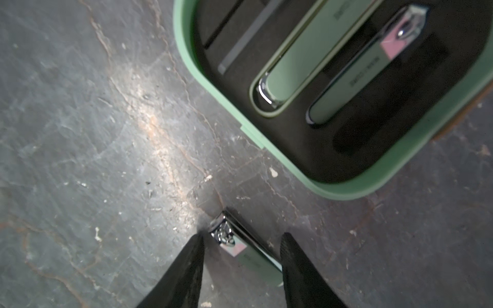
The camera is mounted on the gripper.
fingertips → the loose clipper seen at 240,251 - 0.1 in.
